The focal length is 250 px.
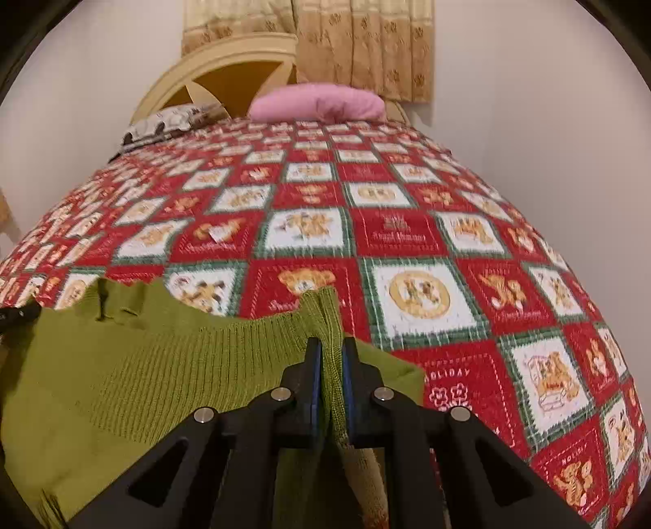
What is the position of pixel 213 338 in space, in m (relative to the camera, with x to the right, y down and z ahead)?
(-0.072, 0.036, 0.142)

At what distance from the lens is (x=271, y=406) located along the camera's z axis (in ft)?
0.223

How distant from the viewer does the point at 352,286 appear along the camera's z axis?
19.4cm

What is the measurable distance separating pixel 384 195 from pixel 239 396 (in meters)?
0.295

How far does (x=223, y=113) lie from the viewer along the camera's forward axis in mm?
1108

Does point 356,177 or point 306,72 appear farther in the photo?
point 306,72

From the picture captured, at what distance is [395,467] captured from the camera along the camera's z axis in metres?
0.045

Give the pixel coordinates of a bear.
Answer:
(574, 483)

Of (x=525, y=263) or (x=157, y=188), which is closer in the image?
(x=525, y=263)

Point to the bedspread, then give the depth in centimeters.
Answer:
(407, 171), 40.2 centimeters

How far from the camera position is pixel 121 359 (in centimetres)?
12.0

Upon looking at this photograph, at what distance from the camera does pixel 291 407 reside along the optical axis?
0.232 ft

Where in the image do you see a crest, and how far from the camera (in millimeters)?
[401,236], 243 millimeters

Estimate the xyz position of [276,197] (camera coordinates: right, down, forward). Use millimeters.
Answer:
(-68, -107, 312)

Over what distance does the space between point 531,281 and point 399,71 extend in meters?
1.372

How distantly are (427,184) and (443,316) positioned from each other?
270 mm

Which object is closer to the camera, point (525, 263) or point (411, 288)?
point (411, 288)

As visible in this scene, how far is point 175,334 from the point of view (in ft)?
0.471

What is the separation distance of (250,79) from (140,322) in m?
1.444

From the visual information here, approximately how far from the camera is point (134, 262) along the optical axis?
0.681ft
